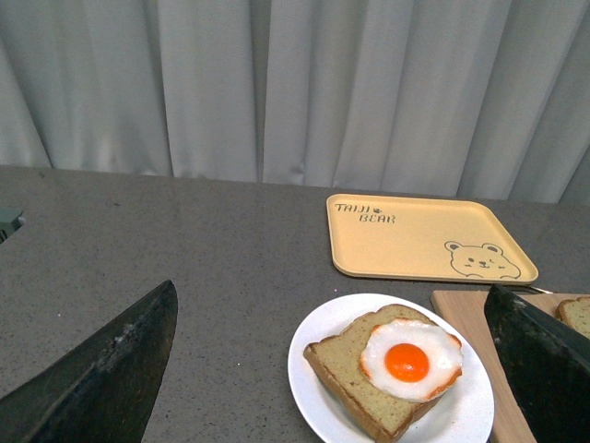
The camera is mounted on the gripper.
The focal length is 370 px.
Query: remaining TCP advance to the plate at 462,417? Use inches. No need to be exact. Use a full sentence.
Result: The gripper's remaining advance to be level with the plate at 462,417 is 5 inches.
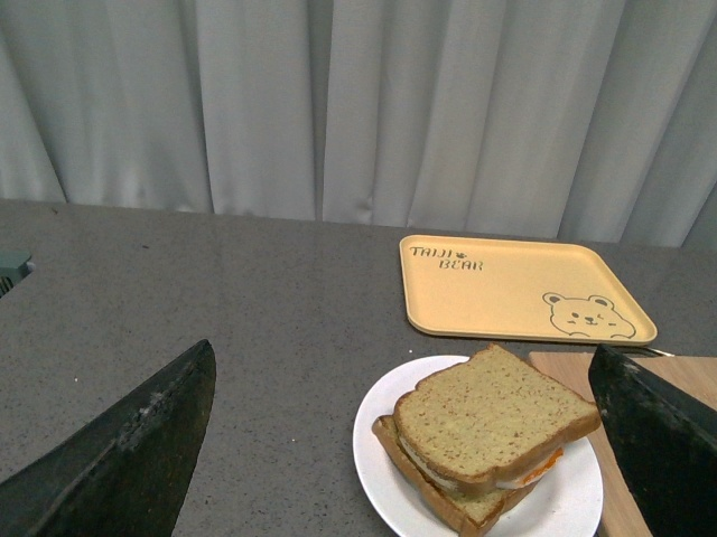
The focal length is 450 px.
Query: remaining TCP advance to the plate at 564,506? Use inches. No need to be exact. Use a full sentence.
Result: The gripper's remaining advance to be level with the plate at 564,506 is 5 inches.
